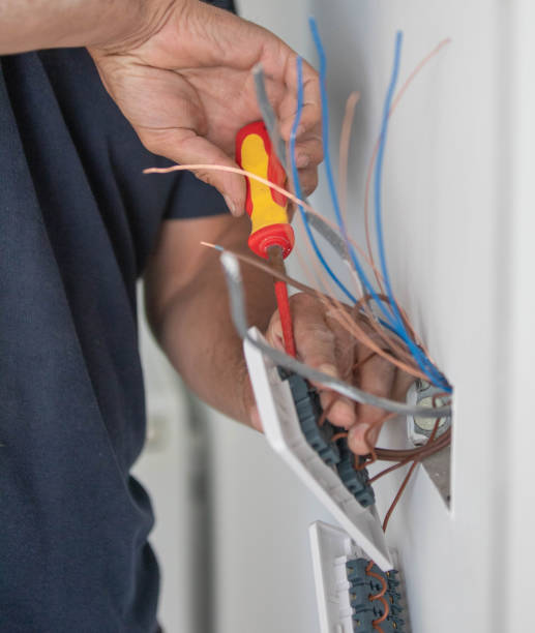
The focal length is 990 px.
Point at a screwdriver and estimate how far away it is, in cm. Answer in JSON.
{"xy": [267, 212], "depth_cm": 68.1}
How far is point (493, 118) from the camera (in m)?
0.493
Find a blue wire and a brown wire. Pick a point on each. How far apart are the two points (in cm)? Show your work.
Blue wire: at (380, 227), depth ≈ 62.6 cm
Brown wire: at (407, 479), depth ≈ 67.4 cm
Difference across the image ≈ 16.9 cm
Depth difference = 67.4 − 62.6 = 4.8 cm
Total distance = √(difference across the image² + depth difference²) = √(16.9² + 4.8²) = 17.6 cm
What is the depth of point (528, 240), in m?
0.481
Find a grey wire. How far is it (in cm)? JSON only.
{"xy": [301, 367], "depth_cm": 57.7}
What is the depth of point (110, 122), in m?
0.844
